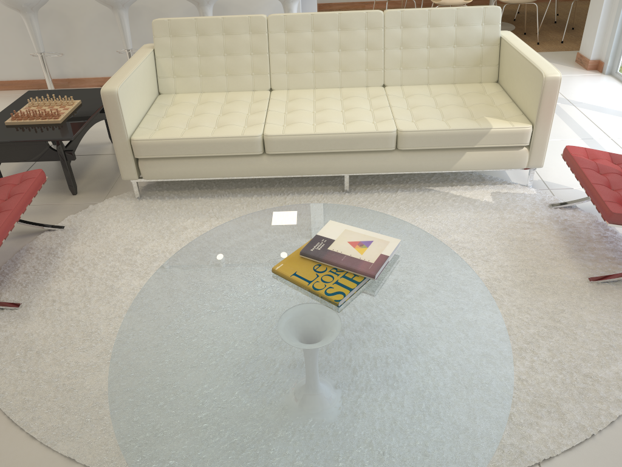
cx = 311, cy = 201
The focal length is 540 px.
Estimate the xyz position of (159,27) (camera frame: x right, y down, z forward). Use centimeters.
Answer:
(-103, -118, 364)

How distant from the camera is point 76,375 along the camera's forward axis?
2.20m

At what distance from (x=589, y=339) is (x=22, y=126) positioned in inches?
134

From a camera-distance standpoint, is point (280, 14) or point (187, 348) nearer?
point (187, 348)

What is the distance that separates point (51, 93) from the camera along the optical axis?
3.94m

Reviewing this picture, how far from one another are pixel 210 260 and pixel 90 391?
690mm

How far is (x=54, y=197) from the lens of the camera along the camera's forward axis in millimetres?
3481

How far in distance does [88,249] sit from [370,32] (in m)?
2.25

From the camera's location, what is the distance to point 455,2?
19.1ft

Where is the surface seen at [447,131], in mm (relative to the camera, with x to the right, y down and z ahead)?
(790, -404, 3103)

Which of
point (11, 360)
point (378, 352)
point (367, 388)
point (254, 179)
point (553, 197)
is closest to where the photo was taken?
point (367, 388)

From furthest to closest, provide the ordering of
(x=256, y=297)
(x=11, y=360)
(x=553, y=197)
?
(x=553, y=197) > (x=11, y=360) > (x=256, y=297)

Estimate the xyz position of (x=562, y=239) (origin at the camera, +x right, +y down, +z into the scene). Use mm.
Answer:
(1343, 200, 2869)

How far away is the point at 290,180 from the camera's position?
11.6ft

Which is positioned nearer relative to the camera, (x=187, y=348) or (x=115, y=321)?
(x=187, y=348)

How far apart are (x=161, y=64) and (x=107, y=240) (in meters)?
1.35

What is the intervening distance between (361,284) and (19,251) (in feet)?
6.67

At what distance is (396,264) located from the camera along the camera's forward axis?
2110 millimetres

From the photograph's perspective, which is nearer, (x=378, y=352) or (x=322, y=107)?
(x=378, y=352)

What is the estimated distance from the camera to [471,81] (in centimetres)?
370

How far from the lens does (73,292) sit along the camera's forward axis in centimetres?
264

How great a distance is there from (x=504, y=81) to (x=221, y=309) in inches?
102

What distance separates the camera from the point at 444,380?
162 centimetres
